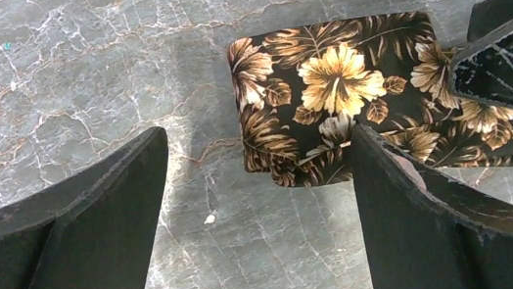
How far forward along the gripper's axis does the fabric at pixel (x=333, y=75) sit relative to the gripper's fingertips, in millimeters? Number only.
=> 15
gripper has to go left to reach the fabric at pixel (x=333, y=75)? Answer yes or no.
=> No.
